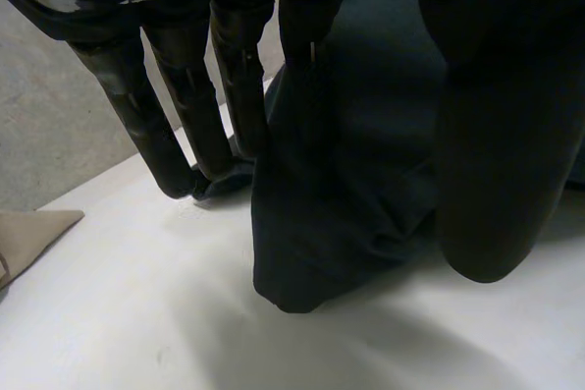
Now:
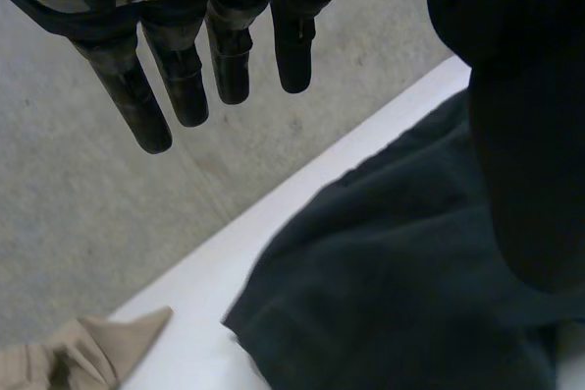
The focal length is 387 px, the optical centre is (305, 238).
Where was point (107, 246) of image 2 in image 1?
[20, 142]
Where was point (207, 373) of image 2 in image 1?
[101, 271]
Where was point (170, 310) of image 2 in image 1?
[82, 213]
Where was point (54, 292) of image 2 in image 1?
out of view
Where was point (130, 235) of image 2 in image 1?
[48, 134]
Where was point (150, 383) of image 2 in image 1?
[43, 279]
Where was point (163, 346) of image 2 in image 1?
[65, 246]
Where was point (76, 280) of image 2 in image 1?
out of view
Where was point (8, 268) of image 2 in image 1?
out of view
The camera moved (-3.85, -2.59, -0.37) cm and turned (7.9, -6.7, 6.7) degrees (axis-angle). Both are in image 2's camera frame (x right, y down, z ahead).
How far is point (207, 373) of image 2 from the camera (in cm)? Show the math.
Match in image 1: (101, 271)
Lens distortion: small
Without the rotation = (101, 271) rotated by (-7.9, 6.7, -6.7) degrees = (159, 343)
Parallax in x = 159 - 207 = -48 px
Pixels from centre = 159 - 305 = -146 px
Depth = (focal length * move right - pixels from centre * move ahead) / parallax = (387 * (-3.85) - (-146) * (-0.37)) / (-48) = (-1489.95 - 54.02) / (-48) = -1543.97 / (-48) = 32.2 cm
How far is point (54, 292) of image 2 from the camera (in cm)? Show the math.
Match in image 1: out of view, so can't triangulate
Depth ≈ 58.5 cm
